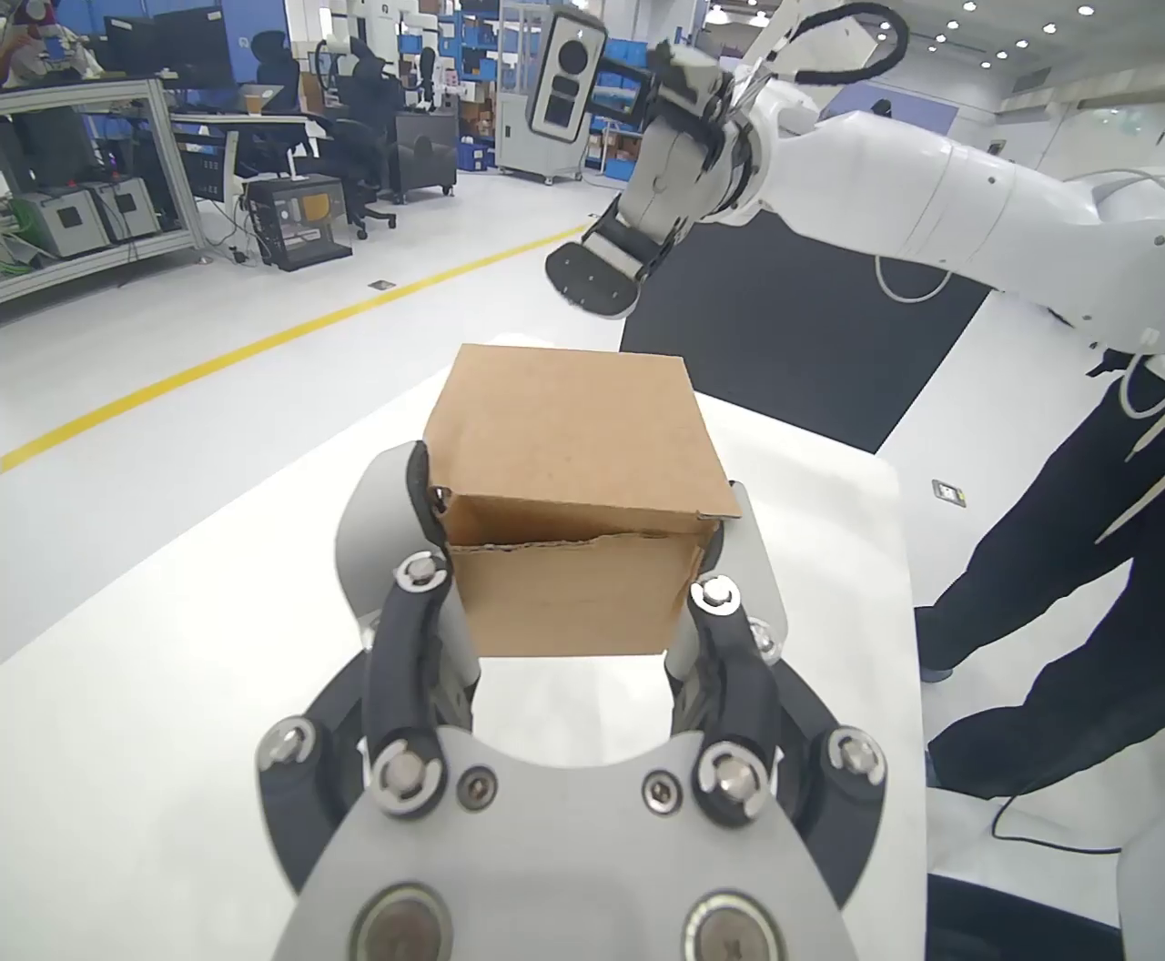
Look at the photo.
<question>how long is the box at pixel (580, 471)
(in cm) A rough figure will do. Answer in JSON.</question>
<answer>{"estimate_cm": 10}</answer>
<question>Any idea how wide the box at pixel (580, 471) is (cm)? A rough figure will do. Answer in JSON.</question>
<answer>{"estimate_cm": 7}</answer>
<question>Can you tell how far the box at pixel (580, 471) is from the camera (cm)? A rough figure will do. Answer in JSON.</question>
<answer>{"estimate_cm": 11}</answer>
